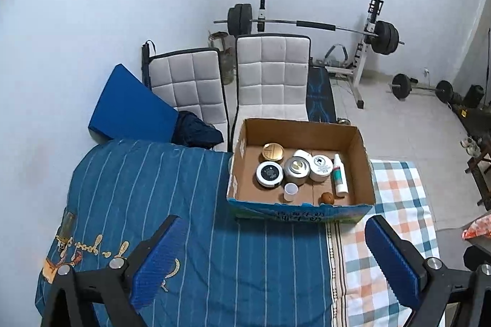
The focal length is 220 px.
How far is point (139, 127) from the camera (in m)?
0.763
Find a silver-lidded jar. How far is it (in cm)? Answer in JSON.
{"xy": [297, 168], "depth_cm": 56.0}
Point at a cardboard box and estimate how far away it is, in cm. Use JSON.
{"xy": [255, 195], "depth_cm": 55.6}
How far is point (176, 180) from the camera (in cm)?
56.5
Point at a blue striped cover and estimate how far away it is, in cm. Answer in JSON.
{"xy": [247, 299], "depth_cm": 39.5}
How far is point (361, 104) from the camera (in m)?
1.900
